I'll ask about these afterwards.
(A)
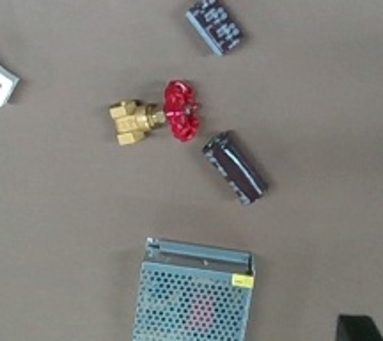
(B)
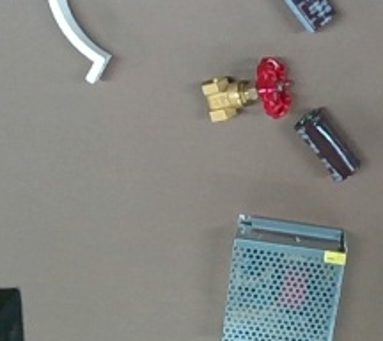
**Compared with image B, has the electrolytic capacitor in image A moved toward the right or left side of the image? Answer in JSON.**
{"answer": "left"}

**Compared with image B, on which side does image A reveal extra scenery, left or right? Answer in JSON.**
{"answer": "right"}

